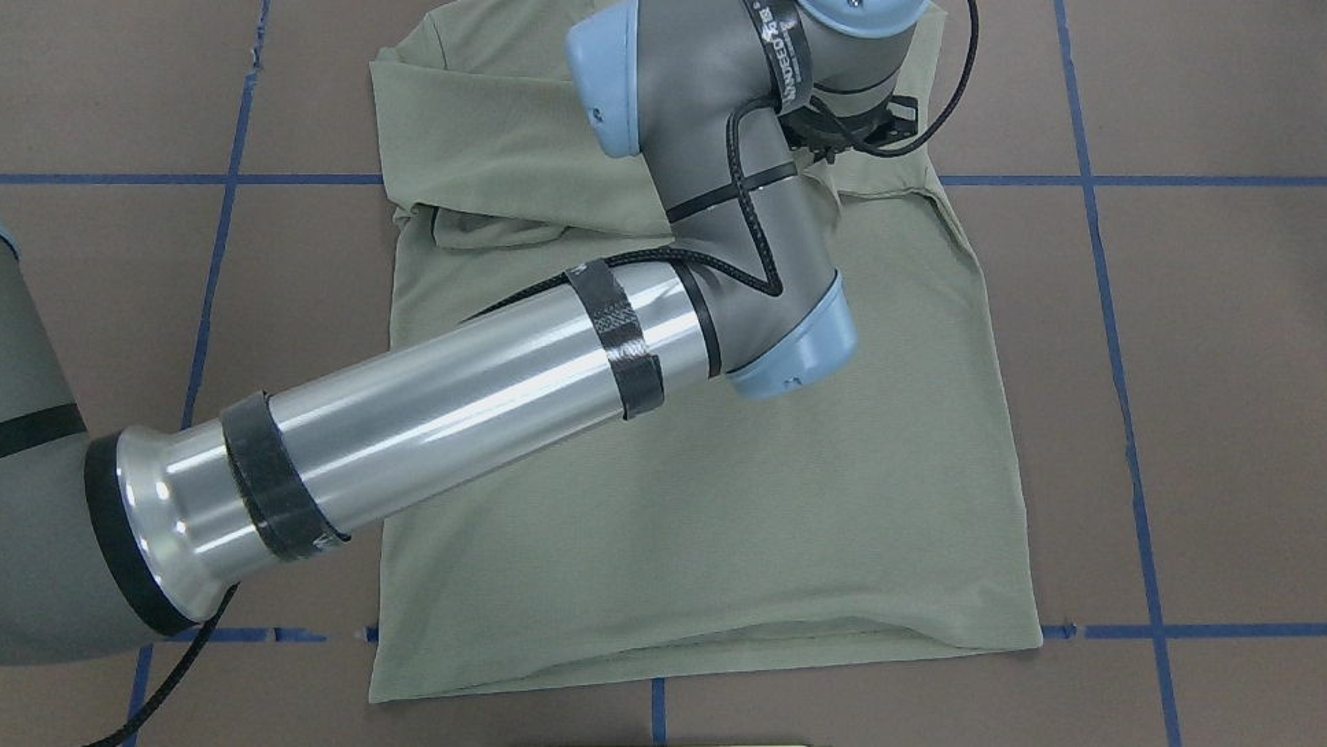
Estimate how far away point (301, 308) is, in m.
0.85
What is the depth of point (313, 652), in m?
0.75
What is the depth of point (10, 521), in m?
0.39
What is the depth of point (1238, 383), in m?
0.83
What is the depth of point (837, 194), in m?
0.89
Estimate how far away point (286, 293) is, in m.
0.85
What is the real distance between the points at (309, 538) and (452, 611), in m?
0.35
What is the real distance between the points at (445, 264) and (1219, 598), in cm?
70.6
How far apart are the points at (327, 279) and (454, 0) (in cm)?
31.0
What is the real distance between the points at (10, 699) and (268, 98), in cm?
54.9
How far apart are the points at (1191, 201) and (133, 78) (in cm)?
101.7
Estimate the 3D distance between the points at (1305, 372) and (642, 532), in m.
0.59
